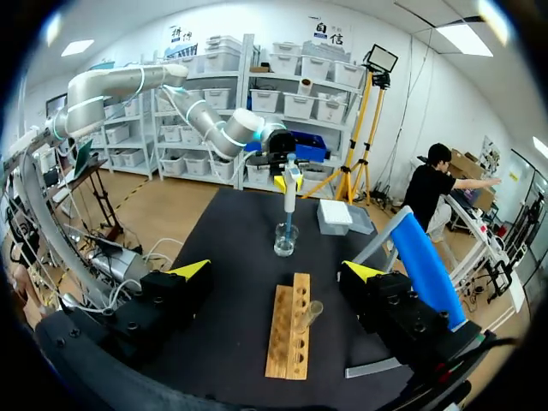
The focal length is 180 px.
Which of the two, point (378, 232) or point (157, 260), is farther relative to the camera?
point (378, 232)

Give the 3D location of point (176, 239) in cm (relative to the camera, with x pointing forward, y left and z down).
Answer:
(143.4, 91.2, 35.6)

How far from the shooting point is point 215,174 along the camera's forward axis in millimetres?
2137

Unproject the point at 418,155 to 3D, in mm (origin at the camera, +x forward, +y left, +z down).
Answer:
(2110, -2183, -692)

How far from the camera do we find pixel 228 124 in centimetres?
52.7

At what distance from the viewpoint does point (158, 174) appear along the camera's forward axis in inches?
91.79

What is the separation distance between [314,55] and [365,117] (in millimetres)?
1007

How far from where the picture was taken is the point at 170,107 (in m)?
1.65

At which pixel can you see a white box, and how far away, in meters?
(334, 217), 0.607 meters

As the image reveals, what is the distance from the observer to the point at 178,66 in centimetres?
47.7

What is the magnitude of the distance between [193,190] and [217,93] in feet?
3.90

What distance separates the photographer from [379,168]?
7.607 ft

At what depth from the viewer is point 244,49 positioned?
1.26 meters

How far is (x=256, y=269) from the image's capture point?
47.5 centimetres

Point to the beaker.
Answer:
(287, 241)

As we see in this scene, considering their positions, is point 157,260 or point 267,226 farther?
point 157,260

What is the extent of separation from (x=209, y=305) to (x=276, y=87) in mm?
2158

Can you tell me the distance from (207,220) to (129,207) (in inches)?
72.02
